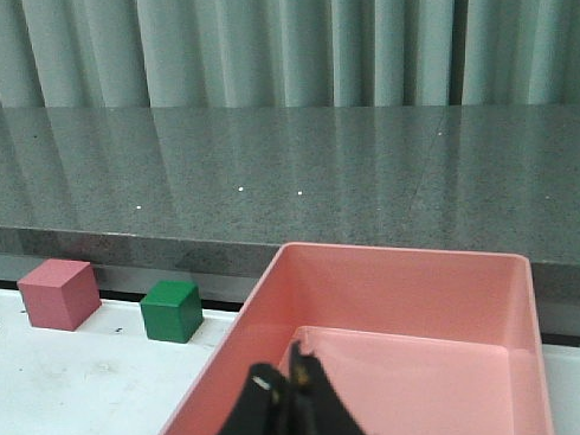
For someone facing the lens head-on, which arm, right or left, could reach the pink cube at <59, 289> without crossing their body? right
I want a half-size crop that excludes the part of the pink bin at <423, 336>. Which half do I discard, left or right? right
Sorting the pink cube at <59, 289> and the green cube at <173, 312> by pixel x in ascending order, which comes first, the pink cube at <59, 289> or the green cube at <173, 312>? the pink cube
